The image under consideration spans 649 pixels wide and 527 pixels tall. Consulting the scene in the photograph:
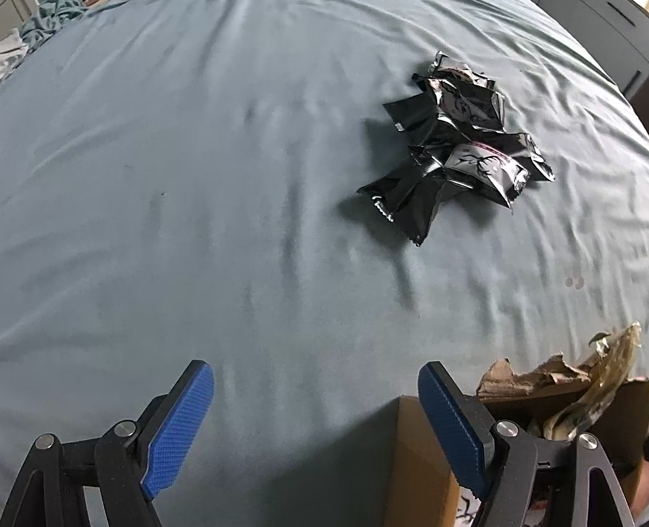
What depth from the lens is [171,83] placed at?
0.869 ft

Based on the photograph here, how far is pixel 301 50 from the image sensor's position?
0.282 meters

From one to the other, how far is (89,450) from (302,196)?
19.3cm

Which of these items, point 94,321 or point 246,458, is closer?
point 246,458

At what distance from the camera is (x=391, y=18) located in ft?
1.051

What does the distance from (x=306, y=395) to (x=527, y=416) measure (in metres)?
0.132

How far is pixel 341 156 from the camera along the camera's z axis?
228 mm

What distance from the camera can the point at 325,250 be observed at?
0.202 m

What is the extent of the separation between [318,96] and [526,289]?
0.237 m

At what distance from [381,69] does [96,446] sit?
0.348 meters

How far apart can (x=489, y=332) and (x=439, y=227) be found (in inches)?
3.21

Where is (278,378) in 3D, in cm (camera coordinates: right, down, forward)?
(-2.7, 6.8, 17.4)

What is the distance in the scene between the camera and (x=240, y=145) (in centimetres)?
23.1

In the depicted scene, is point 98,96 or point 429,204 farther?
point 98,96

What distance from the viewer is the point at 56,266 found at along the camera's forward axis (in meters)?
0.191

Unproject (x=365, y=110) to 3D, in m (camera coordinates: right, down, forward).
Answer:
(0.036, -0.133, 0.247)

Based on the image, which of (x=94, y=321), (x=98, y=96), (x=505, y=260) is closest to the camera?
(x=94, y=321)

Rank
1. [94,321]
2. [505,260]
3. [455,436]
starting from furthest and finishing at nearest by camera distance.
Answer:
[505,260]
[94,321]
[455,436]

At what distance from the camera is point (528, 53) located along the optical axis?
319 millimetres

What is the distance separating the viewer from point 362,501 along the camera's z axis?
5.86 inches

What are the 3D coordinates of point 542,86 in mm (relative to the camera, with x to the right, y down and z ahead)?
(290, -240, 289)

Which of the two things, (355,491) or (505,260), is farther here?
(505,260)

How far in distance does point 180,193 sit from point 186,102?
0.369 ft
